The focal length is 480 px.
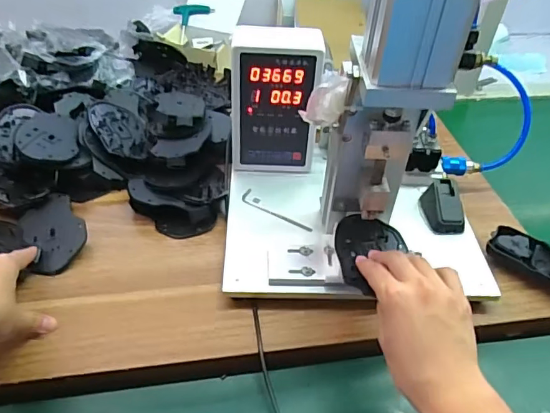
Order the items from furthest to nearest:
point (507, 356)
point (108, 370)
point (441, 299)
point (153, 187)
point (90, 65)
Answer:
point (90, 65) > point (153, 187) > point (507, 356) > point (108, 370) > point (441, 299)

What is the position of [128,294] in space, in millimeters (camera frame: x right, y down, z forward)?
(-158, 95, 521)

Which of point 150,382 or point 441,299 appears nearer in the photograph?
point 441,299

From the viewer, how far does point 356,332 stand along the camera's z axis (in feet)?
1.640

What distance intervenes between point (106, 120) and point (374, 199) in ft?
1.325

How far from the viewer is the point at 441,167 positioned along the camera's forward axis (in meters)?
0.646

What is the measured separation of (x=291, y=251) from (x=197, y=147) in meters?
0.209

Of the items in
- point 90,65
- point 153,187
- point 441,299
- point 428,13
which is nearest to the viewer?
point 428,13

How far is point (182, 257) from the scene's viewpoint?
578mm

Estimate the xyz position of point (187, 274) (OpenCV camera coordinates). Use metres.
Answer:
(-0.101, 0.078, 0.556)

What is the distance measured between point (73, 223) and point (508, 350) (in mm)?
518

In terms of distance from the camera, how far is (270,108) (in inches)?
23.57

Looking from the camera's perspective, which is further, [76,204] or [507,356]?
[76,204]

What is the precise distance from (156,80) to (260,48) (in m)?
0.319

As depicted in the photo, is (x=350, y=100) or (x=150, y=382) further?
(x=150, y=382)

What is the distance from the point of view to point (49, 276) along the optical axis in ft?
1.769

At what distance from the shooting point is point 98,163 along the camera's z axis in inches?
25.35

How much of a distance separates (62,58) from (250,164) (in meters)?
0.366

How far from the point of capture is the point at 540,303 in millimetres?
545

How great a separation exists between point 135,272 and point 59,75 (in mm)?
404

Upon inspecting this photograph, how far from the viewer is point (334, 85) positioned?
1.393ft

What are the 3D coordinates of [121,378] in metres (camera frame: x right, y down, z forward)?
(-0.150, 0.168, 0.470)

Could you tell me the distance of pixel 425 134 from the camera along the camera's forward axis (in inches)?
24.78
